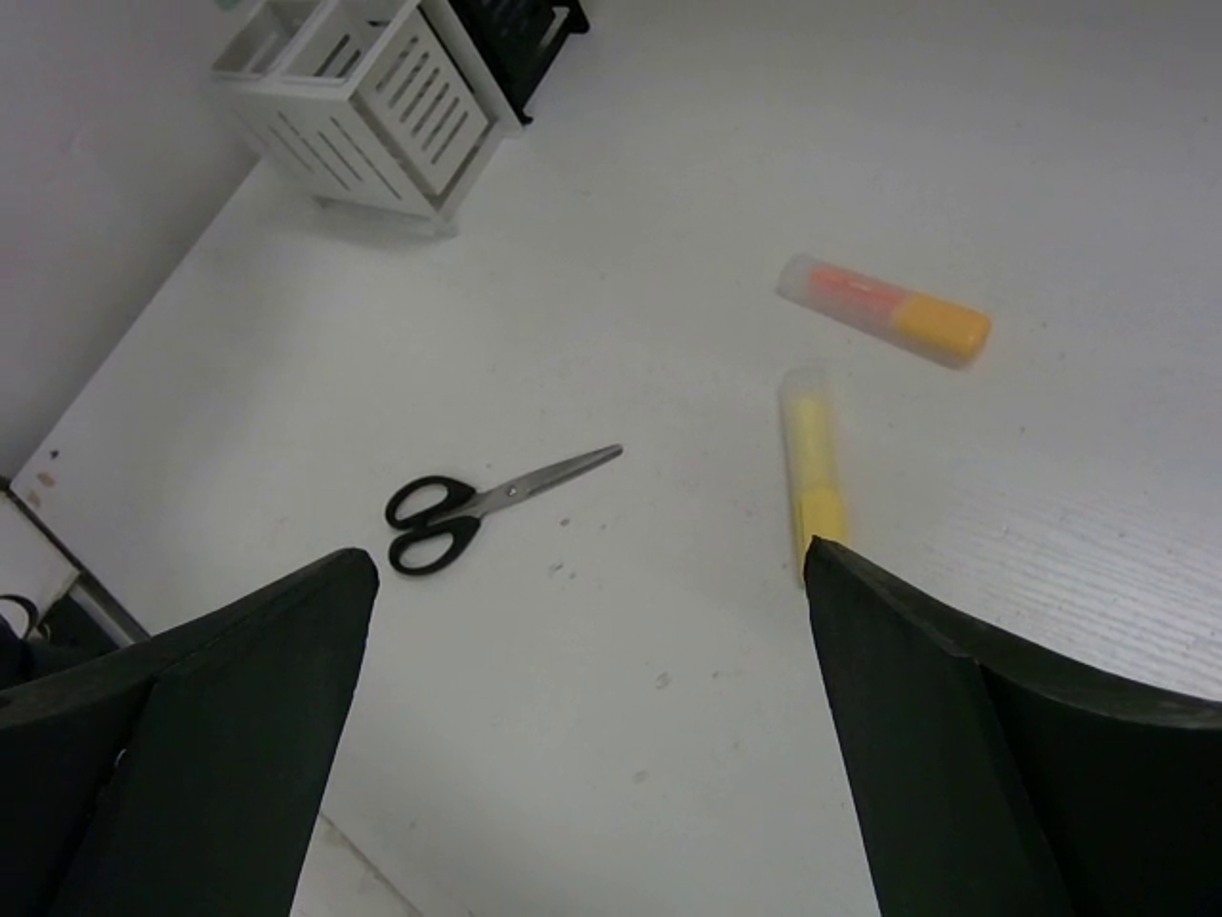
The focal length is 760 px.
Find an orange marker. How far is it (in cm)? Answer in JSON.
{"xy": [944, 329], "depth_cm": 37.6}
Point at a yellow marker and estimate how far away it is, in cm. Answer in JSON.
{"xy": [804, 390], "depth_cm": 40.3}
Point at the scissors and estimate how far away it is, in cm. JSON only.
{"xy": [455, 516], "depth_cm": 46.0}
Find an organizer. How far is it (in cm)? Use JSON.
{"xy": [375, 104], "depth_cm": 49.0}
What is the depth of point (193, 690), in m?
0.09
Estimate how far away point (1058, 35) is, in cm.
44.1
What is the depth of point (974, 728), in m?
0.08
